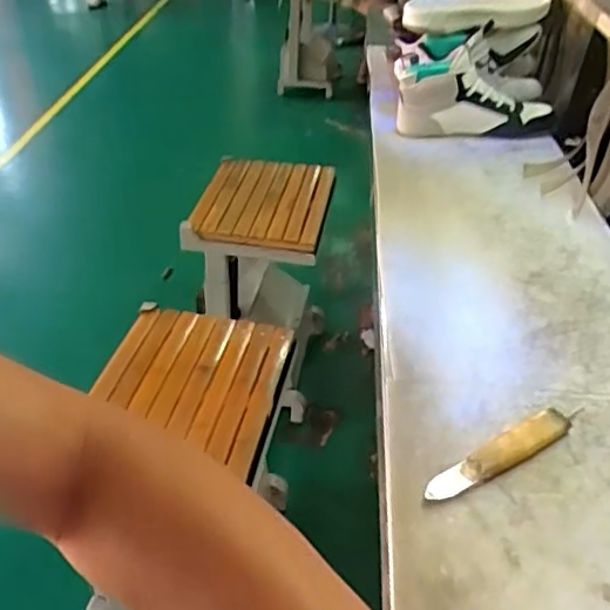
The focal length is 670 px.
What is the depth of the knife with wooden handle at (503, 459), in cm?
58.9
